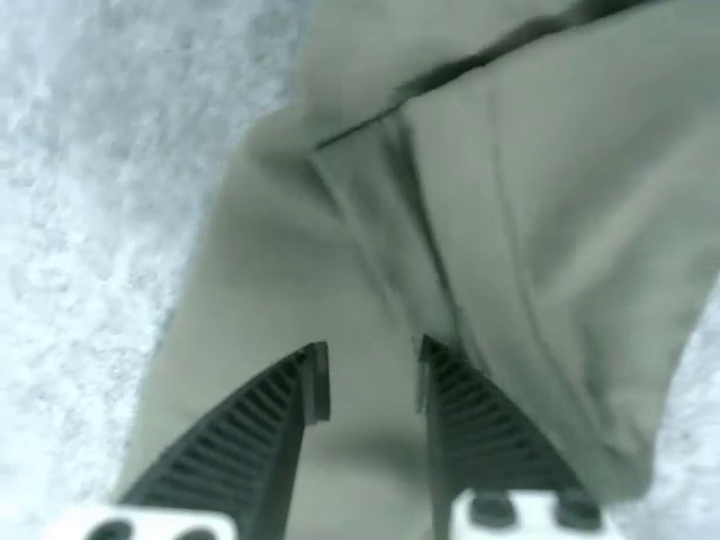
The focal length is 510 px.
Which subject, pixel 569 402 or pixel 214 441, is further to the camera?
pixel 569 402

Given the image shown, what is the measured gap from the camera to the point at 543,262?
124 mm

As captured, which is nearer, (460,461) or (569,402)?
(460,461)

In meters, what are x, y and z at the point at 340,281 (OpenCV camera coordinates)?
(-0.003, 0.004, 0.129)

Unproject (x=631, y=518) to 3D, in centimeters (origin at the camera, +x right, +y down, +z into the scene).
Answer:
(9.0, 8.1, 16.5)

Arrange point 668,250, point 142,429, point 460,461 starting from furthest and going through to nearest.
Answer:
1. point 142,429
2. point 668,250
3. point 460,461

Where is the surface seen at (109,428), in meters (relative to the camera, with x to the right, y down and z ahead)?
(-0.080, 0.054, 0.170)

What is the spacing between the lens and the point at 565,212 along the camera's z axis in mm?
119

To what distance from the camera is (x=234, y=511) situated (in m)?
0.08

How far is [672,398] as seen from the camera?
14.4cm

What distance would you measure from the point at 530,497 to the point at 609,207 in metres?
0.07

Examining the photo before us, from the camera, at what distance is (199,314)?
150 millimetres

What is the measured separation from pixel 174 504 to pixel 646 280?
0.368ft

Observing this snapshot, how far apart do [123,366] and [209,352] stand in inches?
1.16

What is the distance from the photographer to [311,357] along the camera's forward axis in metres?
0.12

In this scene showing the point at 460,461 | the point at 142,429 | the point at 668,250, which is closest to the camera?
the point at 460,461

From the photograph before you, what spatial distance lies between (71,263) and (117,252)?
14mm

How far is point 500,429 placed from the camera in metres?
0.10

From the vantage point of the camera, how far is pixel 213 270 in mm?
145

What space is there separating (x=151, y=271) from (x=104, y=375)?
4.2cm

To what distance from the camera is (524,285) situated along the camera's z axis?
126mm

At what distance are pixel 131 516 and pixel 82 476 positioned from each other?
12.5 cm

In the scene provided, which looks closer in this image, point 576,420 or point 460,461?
point 460,461
